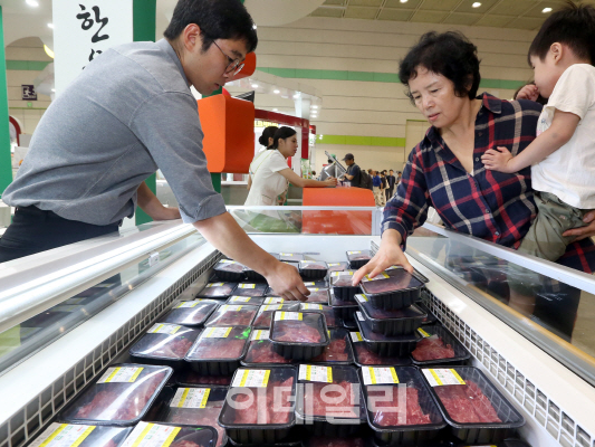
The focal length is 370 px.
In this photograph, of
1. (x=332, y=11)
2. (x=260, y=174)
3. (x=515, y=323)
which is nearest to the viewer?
(x=515, y=323)

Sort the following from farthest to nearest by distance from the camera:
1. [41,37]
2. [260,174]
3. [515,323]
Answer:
1. [41,37]
2. [260,174]
3. [515,323]

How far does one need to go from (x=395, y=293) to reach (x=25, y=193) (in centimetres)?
115

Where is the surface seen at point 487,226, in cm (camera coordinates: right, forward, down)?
(66, 127, 1)

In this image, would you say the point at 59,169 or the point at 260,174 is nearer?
the point at 59,169

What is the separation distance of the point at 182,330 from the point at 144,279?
0.98ft

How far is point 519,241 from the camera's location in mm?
1285

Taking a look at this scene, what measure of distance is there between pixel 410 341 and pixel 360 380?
0.70ft

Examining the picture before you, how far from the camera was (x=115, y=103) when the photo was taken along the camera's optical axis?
1020mm

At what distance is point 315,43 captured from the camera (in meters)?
13.9

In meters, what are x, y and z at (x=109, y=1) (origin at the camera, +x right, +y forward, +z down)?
(-1.11, 2.27, -1.31)

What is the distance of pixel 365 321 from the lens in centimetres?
120

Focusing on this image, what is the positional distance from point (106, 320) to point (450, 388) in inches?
35.7

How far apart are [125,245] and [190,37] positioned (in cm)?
64

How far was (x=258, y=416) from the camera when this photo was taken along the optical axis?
81 centimetres

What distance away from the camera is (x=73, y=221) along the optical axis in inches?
48.8

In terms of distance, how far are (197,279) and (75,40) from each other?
1.74 meters

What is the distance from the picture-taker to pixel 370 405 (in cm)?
84

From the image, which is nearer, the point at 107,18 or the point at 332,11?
the point at 107,18

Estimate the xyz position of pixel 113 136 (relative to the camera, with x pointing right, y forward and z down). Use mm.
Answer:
(-511, 1067, -241)

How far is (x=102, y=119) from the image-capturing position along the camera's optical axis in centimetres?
105

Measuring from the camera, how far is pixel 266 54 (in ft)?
46.2

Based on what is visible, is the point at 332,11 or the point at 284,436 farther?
the point at 332,11
